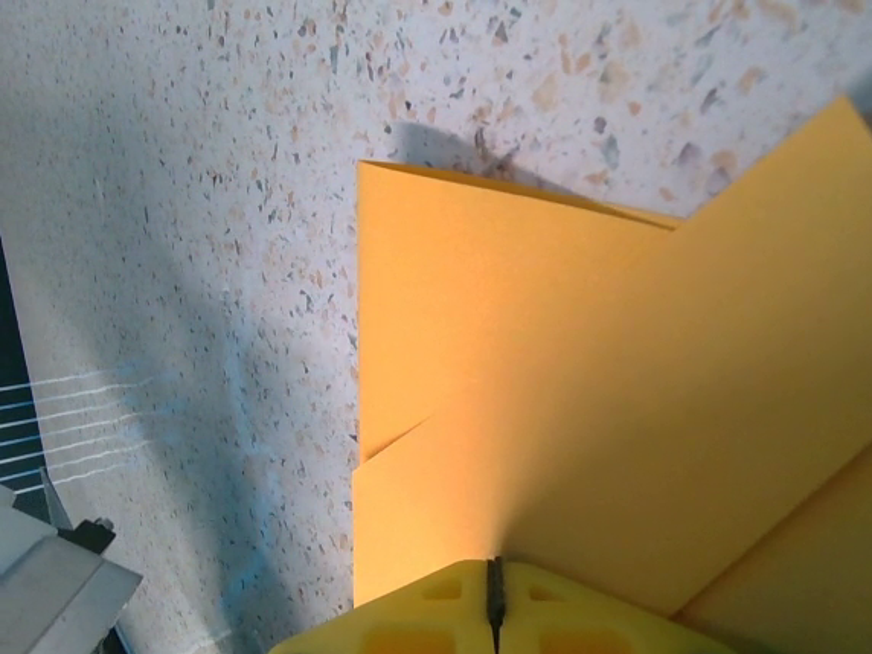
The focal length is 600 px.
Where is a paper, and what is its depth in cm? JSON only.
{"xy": [729, 359], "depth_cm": 6.0}
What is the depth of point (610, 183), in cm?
6.8
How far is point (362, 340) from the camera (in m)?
0.10
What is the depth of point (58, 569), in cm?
12.6
